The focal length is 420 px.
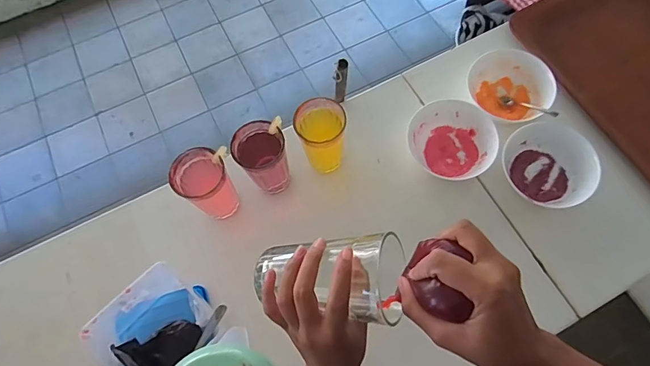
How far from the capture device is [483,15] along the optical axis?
1.545 m

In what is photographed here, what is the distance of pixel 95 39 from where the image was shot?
2049mm

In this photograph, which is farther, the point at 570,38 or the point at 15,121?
the point at 15,121

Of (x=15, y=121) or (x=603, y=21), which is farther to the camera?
(x=15, y=121)

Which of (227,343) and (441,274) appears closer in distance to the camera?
(441,274)

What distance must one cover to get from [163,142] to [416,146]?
1.319m

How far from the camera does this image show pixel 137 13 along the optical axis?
2109 millimetres

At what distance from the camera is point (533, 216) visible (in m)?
0.640

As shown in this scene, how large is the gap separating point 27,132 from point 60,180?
0.330 meters

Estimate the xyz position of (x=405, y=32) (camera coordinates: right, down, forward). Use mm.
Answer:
(373, -689, 1915)

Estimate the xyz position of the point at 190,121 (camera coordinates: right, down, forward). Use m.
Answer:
(-0.557, -0.256, 1.784)

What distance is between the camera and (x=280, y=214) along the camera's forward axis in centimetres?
73.1

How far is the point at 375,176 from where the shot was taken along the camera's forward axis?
74.2 centimetres

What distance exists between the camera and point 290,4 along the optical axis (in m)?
2.060

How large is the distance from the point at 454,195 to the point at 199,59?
1559 mm

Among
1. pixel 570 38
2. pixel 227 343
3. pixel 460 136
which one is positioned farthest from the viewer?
pixel 570 38

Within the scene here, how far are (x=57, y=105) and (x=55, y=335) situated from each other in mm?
1569

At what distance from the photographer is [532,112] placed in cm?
73.2

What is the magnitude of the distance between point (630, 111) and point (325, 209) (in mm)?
617

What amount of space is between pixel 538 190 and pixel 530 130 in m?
0.108

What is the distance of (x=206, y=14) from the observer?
206.7 cm

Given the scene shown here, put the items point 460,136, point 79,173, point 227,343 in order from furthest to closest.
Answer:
point 79,173 → point 460,136 → point 227,343

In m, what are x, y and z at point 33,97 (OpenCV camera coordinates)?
(-1.301, -0.382, 1.949)
